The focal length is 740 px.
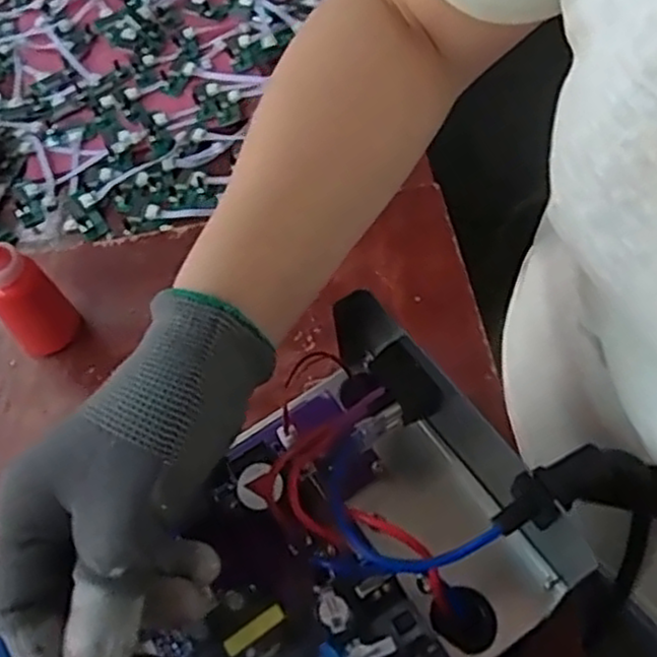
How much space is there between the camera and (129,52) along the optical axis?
2.831 ft

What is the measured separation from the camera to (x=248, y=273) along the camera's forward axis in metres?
0.29

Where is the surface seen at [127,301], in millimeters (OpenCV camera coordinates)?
(-164, -23, 588)

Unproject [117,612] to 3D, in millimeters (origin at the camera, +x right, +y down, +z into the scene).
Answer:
(-70, 93, 245)

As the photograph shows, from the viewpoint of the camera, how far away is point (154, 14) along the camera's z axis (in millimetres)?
889

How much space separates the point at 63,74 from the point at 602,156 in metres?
0.79

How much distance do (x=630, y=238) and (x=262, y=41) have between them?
27.87 inches

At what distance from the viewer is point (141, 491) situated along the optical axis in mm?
247

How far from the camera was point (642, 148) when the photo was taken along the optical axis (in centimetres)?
22.3

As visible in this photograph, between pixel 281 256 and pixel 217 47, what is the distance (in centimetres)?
65.1

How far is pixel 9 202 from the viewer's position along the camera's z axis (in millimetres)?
764

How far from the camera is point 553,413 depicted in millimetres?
416

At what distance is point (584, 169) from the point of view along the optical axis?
24.2 centimetres

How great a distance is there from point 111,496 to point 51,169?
2.104 feet

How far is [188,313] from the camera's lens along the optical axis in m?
0.27

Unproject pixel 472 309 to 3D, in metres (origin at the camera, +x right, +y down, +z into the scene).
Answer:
(0.105, -0.016, 0.548)

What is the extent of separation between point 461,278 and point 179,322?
1.102ft
